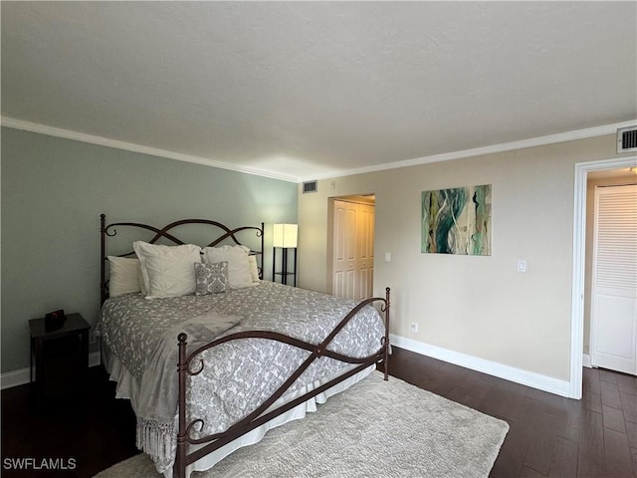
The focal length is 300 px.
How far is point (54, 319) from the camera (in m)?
2.64
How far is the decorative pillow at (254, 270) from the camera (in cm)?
397.1
